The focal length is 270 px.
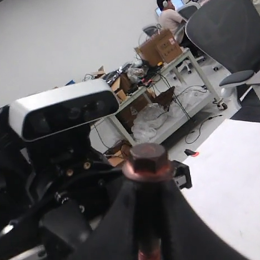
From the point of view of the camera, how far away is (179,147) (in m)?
2.411

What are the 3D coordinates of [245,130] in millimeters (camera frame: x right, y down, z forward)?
(309, 2, 713)

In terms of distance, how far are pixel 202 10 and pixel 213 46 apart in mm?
231

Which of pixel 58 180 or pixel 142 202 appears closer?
pixel 142 202

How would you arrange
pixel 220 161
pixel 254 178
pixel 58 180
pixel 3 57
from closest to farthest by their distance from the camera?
pixel 58 180 → pixel 254 178 → pixel 220 161 → pixel 3 57

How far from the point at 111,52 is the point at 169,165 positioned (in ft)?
11.590

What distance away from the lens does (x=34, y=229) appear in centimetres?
19.8

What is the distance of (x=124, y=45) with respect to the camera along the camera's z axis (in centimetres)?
350.2

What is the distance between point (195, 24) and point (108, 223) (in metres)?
1.611

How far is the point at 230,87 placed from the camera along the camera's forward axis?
144.4cm

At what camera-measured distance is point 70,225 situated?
6.87 inches

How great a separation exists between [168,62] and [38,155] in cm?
263.6

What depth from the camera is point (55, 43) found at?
131.17 inches

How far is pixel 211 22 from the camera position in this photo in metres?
1.523

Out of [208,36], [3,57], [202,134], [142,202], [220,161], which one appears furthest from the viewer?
[3,57]

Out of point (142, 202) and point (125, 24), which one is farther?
point (125, 24)

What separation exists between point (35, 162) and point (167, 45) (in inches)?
104.72

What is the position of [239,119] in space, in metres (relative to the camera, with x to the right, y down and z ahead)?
(0.342, -0.034, 0.836)

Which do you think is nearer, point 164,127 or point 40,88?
point 164,127

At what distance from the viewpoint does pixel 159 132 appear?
8.972ft

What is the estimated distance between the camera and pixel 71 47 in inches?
132.67

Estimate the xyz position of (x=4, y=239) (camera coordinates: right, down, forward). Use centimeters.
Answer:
(-8.6, 7.5, 19.8)

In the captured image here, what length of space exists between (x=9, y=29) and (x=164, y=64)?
1.873 metres
